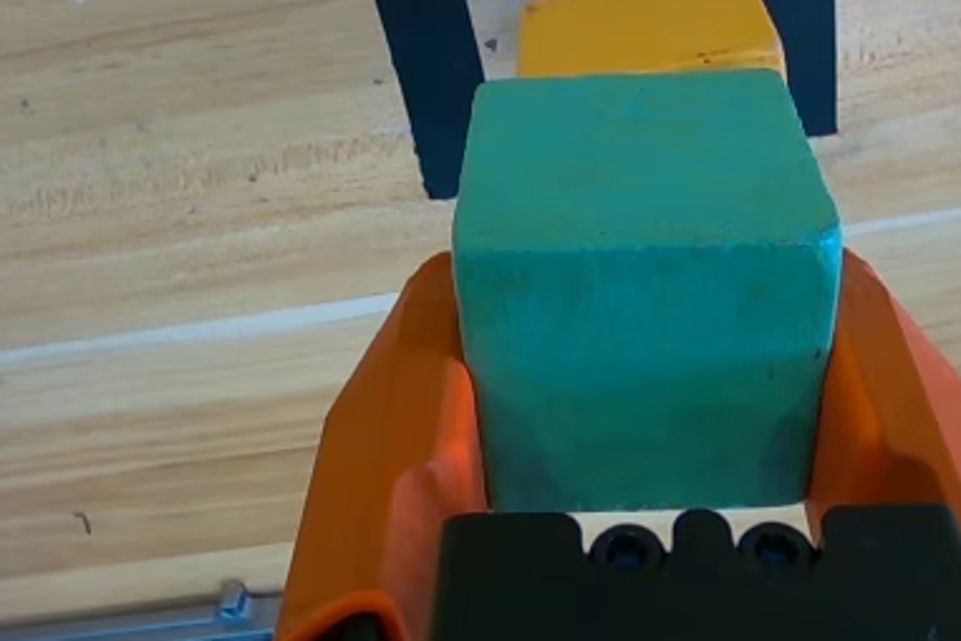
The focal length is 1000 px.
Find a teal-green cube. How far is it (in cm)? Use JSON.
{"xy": [652, 243], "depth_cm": 10.4}
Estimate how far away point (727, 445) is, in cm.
11.8
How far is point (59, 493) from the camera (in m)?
0.31
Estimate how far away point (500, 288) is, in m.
0.11
